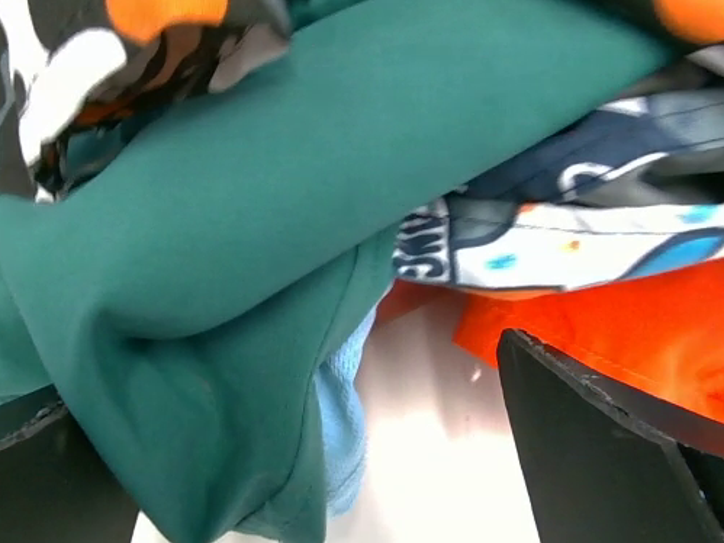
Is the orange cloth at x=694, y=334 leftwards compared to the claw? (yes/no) no
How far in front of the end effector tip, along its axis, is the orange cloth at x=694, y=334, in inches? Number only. 0.8
